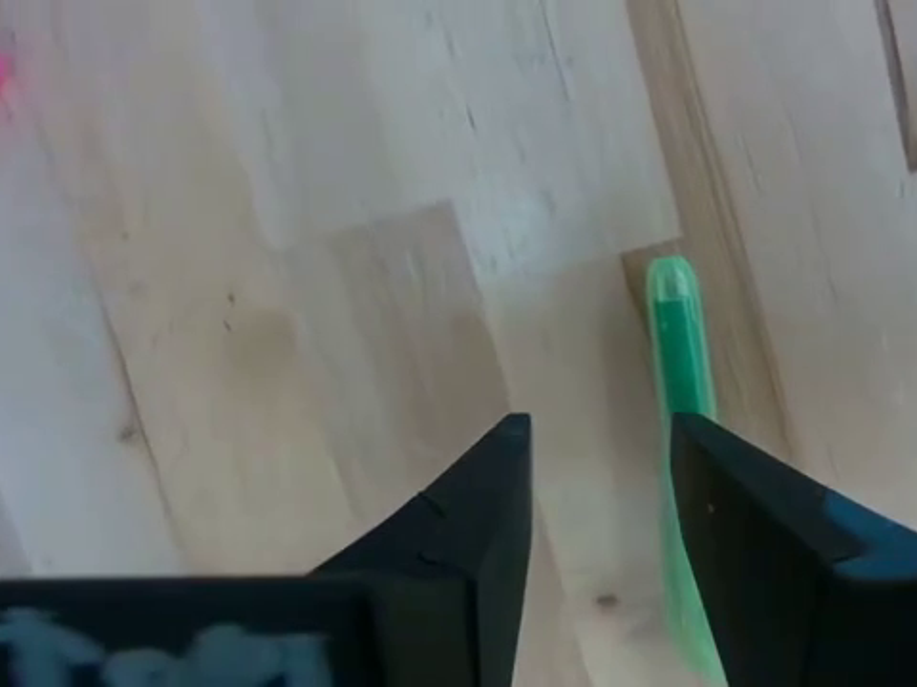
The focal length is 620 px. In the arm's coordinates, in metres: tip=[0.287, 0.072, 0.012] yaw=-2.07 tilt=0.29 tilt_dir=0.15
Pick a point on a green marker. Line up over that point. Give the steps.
Green marker: pixel (675, 298)
Going straight down, the gripper lands at: (624, 409)
Error right in the image ≈ 0.010 m
Error up in the image ≈ 0.025 m
Image right, in the arm's axes = (cos(yaw), sin(yaw)) = (cos(-2.07), sin(-2.07)) = (-0.479, -0.878)
Image up, in the arm's axes = (-sin(yaw), cos(yaw)) = (0.878, -0.479)
Move = error right × image right + error up × image up = 0.010 × (-0.479, -0.878) + 0.025 × (0.878, -0.479) = (0.017, -0.021) m
New position = tip + move = (0.287, 0.072) + (0.017, -0.021) = (0.304, 0.051) m
Length of the move = √(0.017² + (-0.021)²) = 0.027 m
Lined up already (within 0.02 m)? 0.027 ≥ 0.02, so no
